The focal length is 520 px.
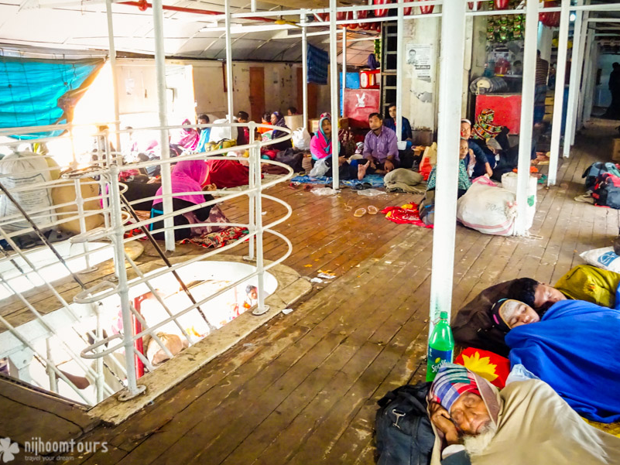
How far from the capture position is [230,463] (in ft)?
7.94

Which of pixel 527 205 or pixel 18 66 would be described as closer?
pixel 527 205

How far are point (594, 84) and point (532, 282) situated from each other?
23599 mm

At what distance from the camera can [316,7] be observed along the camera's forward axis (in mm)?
8320

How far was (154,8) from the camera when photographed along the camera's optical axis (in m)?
4.48

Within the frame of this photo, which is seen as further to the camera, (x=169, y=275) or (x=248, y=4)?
(x=248, y=4)

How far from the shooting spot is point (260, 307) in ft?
12.5

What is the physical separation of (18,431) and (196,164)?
4.08 metres

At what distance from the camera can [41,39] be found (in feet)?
28.9

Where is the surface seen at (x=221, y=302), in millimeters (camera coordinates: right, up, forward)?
(-1219, -957, 7188)

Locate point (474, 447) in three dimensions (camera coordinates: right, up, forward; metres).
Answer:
(0.69, -0.91, 2.23)

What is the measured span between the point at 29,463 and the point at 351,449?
149 cm

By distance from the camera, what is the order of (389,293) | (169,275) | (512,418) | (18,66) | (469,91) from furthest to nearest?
1. (469,91)
2. (18,66)
3. (169,275)
4. (389,293)
5. (512,418)

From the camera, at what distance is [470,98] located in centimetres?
1026

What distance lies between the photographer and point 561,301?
3.11 metres

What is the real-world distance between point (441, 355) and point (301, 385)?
81cm

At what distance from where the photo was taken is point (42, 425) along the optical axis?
2676 millimetres

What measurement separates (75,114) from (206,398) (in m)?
8.85

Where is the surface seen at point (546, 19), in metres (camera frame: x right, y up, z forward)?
(4.47, 4.03, 9.63)

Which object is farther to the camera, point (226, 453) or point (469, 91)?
point (469, 91)

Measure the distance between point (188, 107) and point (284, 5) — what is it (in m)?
5.69

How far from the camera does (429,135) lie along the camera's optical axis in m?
10.1

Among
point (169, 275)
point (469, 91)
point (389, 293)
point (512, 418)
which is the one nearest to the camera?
point (512, 418)
